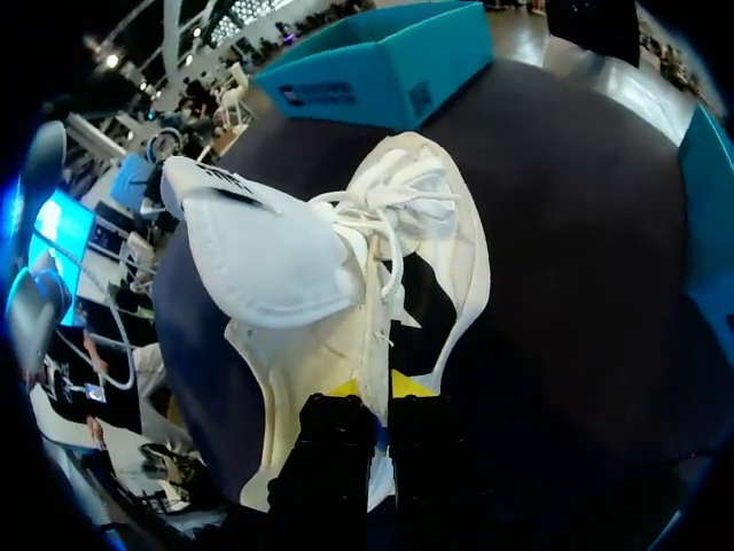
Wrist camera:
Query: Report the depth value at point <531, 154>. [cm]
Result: 21.3 cm from the camera.
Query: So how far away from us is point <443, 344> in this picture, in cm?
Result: Close to 19.5 cm.
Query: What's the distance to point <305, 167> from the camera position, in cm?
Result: About 33.8 cm from the camera.
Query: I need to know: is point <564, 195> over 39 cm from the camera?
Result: No.
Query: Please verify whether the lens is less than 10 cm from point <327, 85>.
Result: No.
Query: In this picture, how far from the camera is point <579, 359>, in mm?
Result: About 148 mm.
